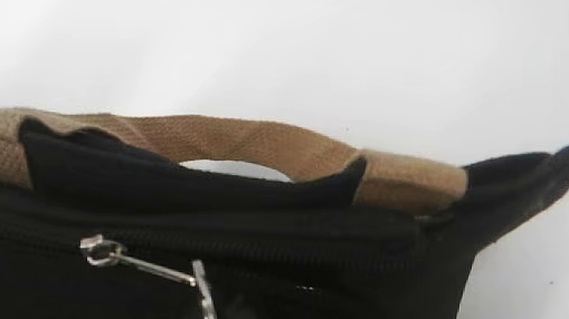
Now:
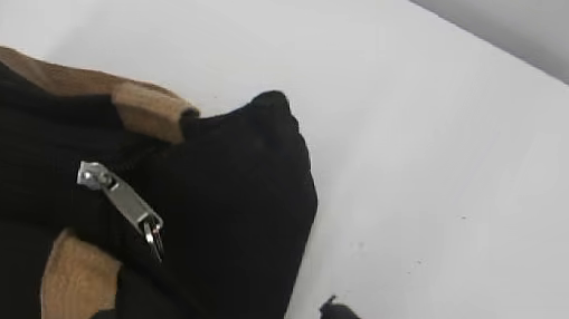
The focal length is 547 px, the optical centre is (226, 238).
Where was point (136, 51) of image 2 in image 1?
[228, 92]
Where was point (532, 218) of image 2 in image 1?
out of view
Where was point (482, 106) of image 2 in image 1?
out of view
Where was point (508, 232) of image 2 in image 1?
out of view
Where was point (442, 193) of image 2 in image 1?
out of view
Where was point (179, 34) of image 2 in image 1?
[271, 66]
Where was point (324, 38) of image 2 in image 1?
[437, 42]
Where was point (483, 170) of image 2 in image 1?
out of view
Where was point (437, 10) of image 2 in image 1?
out of view
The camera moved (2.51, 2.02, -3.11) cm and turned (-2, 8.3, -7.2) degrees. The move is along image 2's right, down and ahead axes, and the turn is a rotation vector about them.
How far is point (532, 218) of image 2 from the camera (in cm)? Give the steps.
In image 1: out of view, so can't triangulate
Depth: about 33.0 cm
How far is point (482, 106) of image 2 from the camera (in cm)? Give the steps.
In image 1: out of view, so can't triangulate
Depth: about 35.1 cm
